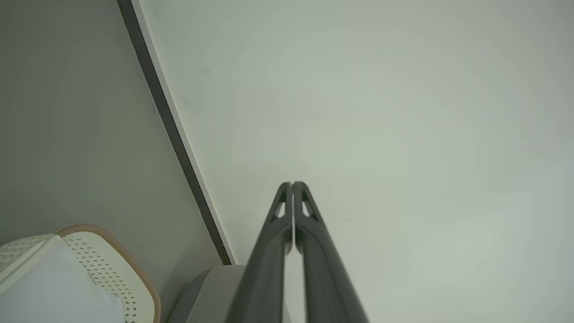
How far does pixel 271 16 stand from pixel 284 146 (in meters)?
0.364

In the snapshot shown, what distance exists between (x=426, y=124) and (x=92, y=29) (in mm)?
928

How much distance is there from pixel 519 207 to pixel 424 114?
0.542 meters

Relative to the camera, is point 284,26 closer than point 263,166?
Yes

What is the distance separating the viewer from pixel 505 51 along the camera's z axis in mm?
540

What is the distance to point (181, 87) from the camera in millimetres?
662

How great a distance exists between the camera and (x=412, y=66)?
23.00 inches

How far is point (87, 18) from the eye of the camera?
47.7 cm

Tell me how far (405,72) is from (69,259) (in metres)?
0.864

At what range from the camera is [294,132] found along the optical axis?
70.2 centimetres

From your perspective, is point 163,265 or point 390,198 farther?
point 390,198

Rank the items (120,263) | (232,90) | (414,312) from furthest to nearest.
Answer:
(414,312), (232,90), (120,263)

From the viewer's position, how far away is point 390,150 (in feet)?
2.306

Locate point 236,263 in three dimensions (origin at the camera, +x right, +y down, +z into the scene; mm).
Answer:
(-241, 431, 1023)

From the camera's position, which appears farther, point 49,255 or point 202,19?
point 202,19

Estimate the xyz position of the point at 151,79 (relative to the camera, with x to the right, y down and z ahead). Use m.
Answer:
(-0.417, -0.283, 0.650)

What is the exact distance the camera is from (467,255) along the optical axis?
0.880 meters

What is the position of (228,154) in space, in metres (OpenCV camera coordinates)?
(-0.206, -0.061, 0.759)

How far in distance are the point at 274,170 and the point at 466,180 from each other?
657mm

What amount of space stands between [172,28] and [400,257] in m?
1.156

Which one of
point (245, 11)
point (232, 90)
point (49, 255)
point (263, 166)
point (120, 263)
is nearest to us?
point (49, 255)

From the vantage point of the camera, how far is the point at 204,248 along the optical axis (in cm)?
89.0

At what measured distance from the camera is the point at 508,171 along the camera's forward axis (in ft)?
2.267
